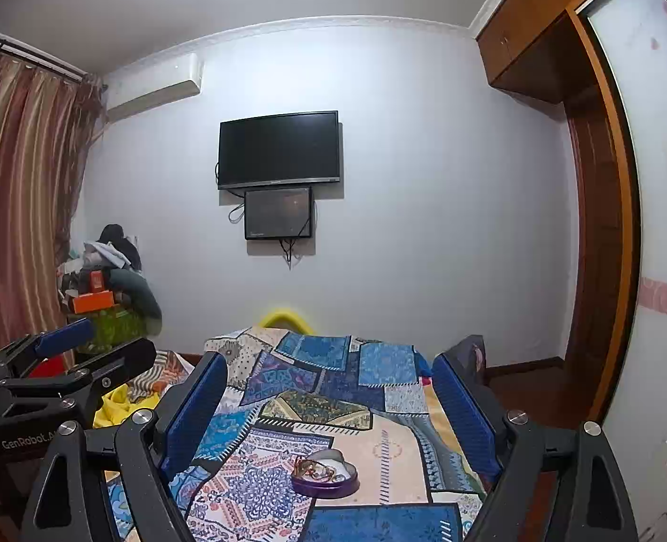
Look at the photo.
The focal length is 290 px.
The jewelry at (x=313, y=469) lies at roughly 39 cm from the camera.
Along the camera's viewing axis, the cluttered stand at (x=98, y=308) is 130 cm out.
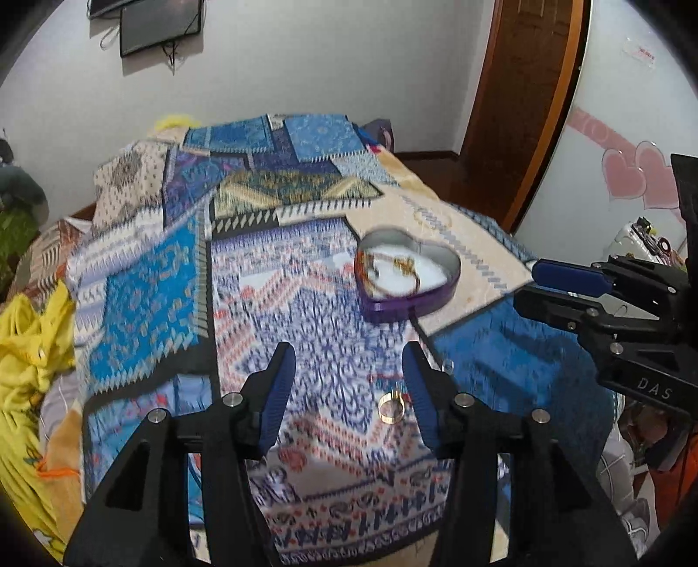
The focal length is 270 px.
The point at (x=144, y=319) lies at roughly 22 cm from the camera.
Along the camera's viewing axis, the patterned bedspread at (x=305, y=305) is 24 cm out.
